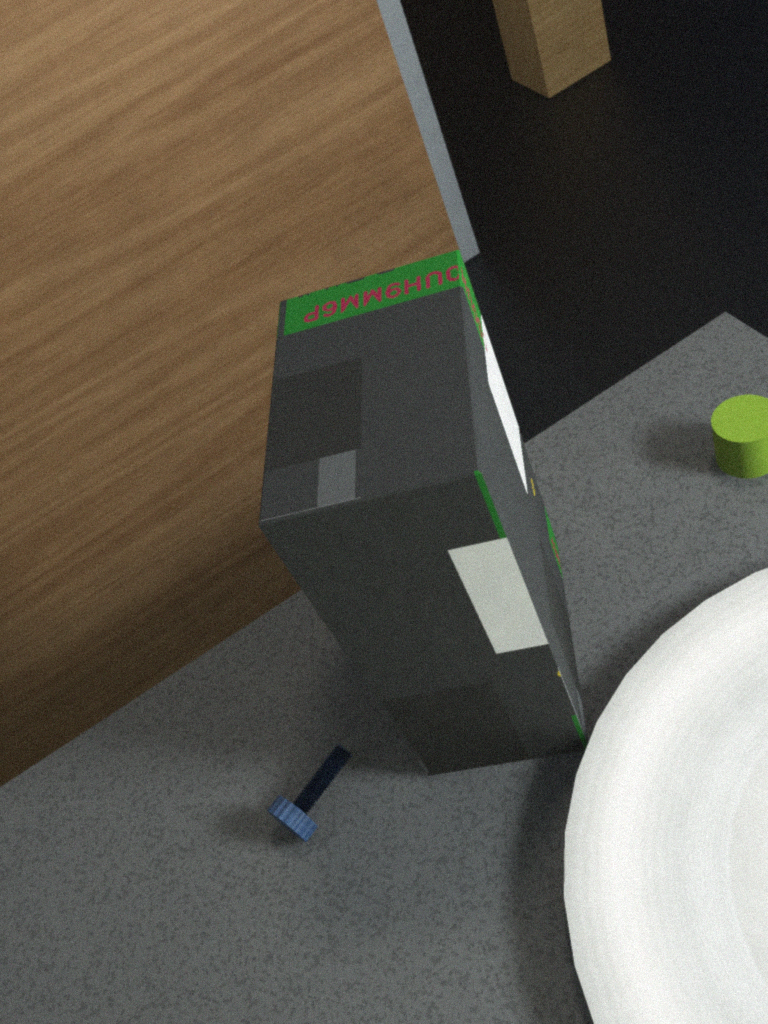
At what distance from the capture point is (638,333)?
147.6 centimetres

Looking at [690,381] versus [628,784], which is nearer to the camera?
[628,784]

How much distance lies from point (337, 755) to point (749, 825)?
15.1 cm

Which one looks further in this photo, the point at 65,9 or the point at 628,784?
the point at 65,9

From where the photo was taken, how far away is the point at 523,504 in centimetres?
33.4

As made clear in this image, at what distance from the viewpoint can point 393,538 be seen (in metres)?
0.274

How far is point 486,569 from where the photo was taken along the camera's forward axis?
28.5 centimetres

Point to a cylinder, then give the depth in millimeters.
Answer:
(741, 436), 407 millimeters

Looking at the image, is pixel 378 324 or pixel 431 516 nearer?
pixel 431 516

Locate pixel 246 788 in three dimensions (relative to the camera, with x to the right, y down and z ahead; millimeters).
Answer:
(-56, 113, 407)

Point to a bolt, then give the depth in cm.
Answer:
(309, 796), 38.1 cm

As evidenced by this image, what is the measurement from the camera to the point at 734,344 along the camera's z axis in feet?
1.549

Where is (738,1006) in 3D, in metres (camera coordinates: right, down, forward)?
(0.105, 0.146, 0.295)

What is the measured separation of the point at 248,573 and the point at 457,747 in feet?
1.944

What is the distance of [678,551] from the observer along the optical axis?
41.0 cm

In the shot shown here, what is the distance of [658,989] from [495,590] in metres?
0.131

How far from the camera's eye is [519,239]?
1.717 m

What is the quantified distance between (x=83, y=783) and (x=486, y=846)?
0.185m

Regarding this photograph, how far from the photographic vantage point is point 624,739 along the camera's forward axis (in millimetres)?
353
